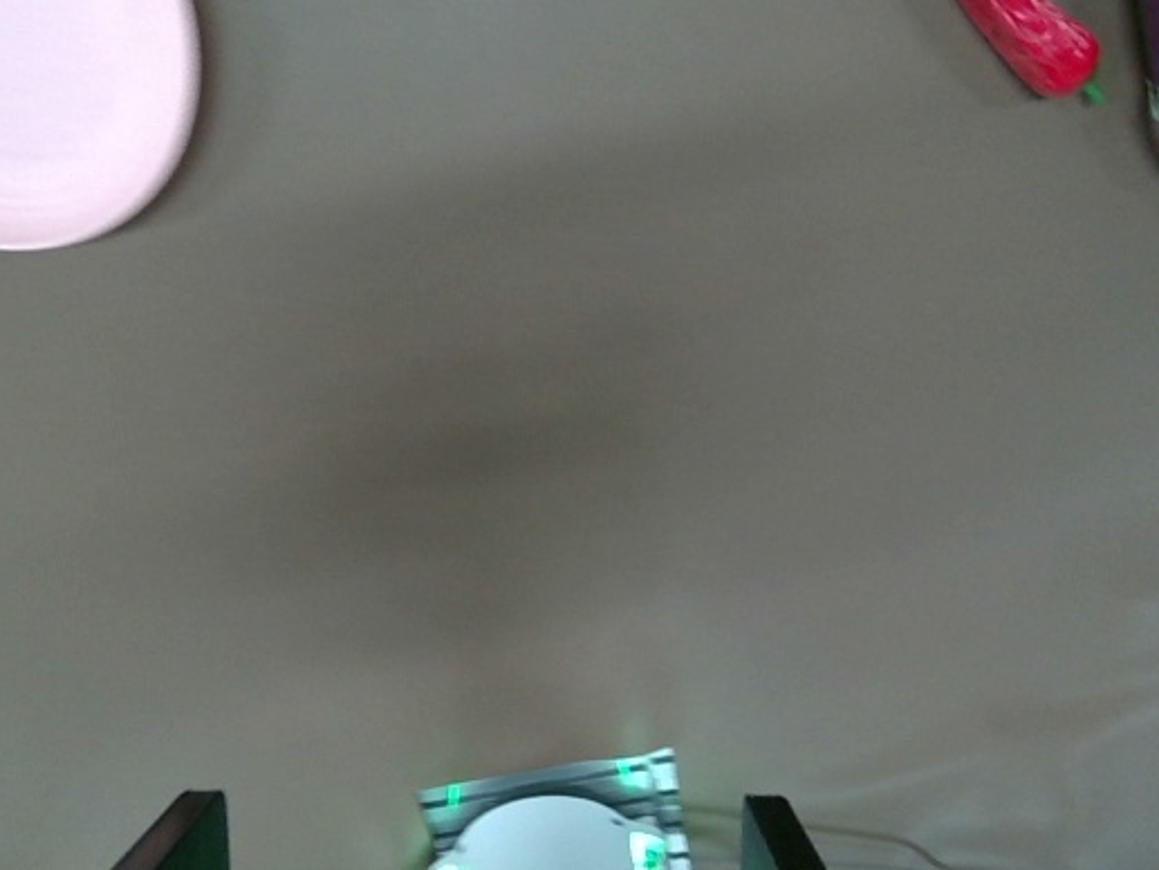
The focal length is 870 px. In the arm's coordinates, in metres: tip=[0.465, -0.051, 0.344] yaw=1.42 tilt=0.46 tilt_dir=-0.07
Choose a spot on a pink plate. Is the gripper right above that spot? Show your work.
Pink plate: at (10, 77)
Spot straight below the gripper: (492, 264)
Error right in the picture ≈ -0.218 m
Error up in the picture ≈ 0.096 m
Picture right, in the arm's axes = (cos(yaw), sin(yaw)) = (cos(1.42), sin(1.42)) = (0.150, 0.989)
Picture up, in the arm's axes = (-sin(yaw), cos(yaw)) = (-0.989, 0.150)
Move = error right · picture right + error up · picture up = -0.218 · (0.150, 0.989) + 0.096 · (-0.989, 0.150) = (-0.128, -0.201) m
New position = tip + move = (0.465, -0.051) + (-0.128, -0.201) = (0.337, -0.252) m
Distance to move = √((-0.128)² + (-0.201)²) = 0.238 m
Lined up (within 0.02 m)? 0.238 ≥ 0.02, so no
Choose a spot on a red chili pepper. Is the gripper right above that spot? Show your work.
Red chili pepper: at (1052, 50)
Spot straight below the gripper: (492, 264)
Error right in the picture ≈ 0.265 m
Error up in the picture ≈ 0.100 m
Picture right, in the arm's axes = (cos(yaw), sin(yaw)) = (cos(1.42), sin(1.42)) = (0.150, 0.989)
Picture up, in the arm's axes = (-sin(yaw), cos(yaw)) = (-0.989, 0.150)
Move = error right · picture right + error up · picture up = 0.265 · (0.150, 0.989) + 0.100 · (-0.989, 0.150) = (-0.059, 0.277) m
New position = tip + move = (0.465, -0.051) + (-0.059, 0.277) = (0.406, 0.226) m
Distance to move = √((-0.059)² + 0.277²) = 0.283 m
Lined up (within 0.02 m)? 0.283 ≥ 0.02, so no
